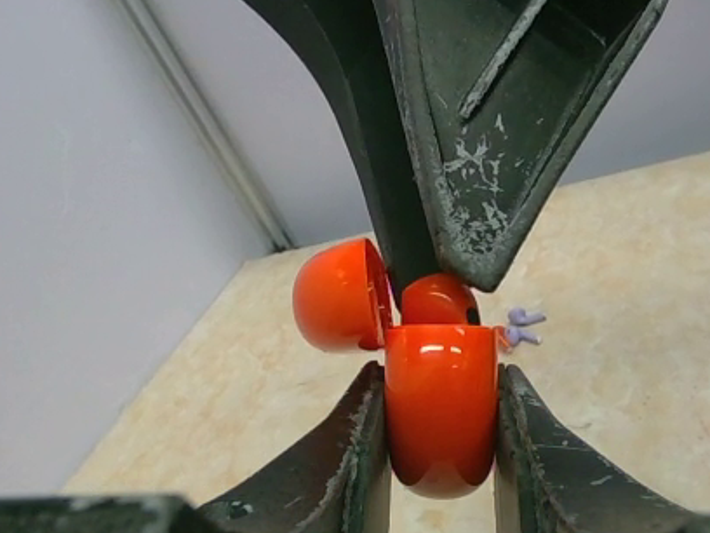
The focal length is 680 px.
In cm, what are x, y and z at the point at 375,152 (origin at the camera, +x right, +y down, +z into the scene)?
(0.5, -2.7, 16.4)

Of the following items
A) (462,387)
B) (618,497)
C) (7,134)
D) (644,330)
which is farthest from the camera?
(7,134)

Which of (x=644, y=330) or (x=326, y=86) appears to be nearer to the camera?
(x=326, y=86)

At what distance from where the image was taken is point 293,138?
3.028ft

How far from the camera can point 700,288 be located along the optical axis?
494 mm

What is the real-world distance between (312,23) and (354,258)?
0.085 meters

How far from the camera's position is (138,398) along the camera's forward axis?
78.3 centimetres

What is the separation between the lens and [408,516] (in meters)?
0.449

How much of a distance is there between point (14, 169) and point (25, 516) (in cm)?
76.7

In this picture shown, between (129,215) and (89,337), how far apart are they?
0.155 m

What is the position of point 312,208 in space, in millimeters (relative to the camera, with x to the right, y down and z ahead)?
(-57, -81, 978)

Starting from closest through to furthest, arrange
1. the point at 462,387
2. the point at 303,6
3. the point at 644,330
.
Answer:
the point at 462,387 → the point at 303,6 → the point at 644,330

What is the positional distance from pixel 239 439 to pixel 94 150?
38.8cm

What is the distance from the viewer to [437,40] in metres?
0.143

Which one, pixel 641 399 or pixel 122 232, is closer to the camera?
pixel 641 399

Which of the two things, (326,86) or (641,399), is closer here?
(326,86)

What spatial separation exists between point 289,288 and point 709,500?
1.867 ft

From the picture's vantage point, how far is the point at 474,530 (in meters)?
0.413

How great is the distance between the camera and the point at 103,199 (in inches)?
31.79

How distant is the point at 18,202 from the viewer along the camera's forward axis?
0.722m

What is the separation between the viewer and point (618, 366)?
0.469 metres

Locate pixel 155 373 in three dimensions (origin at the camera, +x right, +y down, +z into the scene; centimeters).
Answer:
(-22.8, 12.5, 81.4)

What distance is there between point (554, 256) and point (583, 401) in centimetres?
19.8
